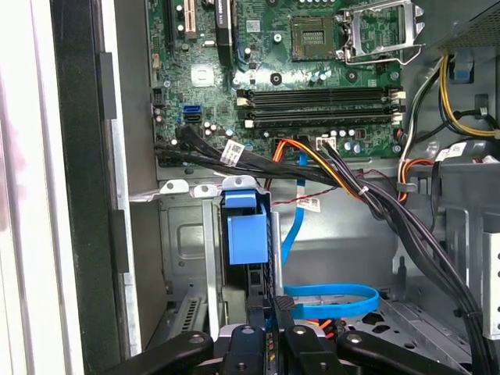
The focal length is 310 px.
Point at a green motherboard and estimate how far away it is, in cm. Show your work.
Location: (287, 42)
Edge pixels: (151, 78), (399, 78)
Apparent span = 399 - 151 = 248 px
Physical span ≈ 24.3 cm
Distance = focal length · physical span / apparent span = 310 · 24.3 / 248 = 30.4 cm
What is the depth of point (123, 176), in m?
0.153
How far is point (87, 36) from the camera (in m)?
0.142
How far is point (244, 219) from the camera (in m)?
0.166
